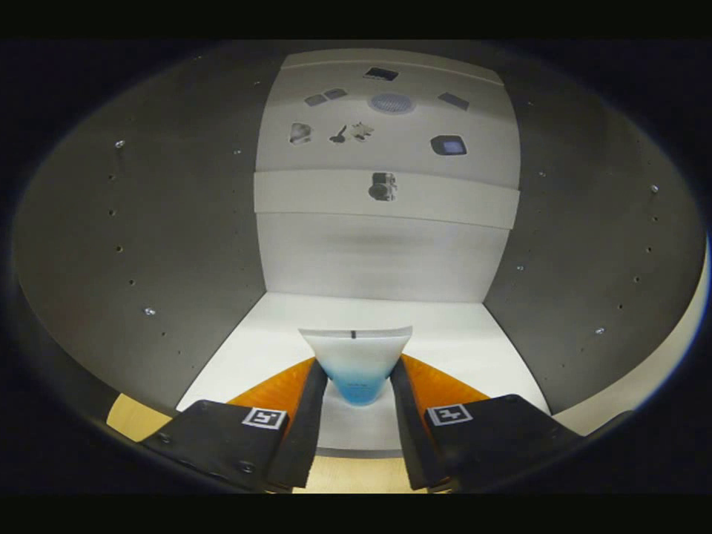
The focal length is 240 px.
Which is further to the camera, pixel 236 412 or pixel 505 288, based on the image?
pixel 505 288

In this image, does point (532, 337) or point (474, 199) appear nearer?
point (532, 337)

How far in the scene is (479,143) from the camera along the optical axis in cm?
25.4

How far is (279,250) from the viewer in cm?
33.3

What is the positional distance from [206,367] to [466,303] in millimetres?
373

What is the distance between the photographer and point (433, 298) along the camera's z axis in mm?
358

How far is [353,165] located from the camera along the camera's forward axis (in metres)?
0.284

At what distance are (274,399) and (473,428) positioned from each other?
86 mm

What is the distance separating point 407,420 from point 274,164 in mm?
335

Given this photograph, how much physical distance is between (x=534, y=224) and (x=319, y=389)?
0.302 m

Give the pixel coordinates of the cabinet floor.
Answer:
[455, 334]

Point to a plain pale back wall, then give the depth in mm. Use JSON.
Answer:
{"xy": [380, 256], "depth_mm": 331}

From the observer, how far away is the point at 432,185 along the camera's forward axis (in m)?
0.285

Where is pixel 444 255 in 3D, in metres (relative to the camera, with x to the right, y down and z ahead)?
(0.124, -0.019, 0.324)

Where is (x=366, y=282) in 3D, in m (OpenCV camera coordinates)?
(0.016, 0.025, 0.351)

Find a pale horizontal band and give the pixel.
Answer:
[469,200]

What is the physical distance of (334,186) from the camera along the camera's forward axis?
0.294 metres

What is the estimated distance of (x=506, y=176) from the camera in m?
0.265

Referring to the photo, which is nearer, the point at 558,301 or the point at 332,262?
the point at 558,301

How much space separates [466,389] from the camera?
95 millimetres
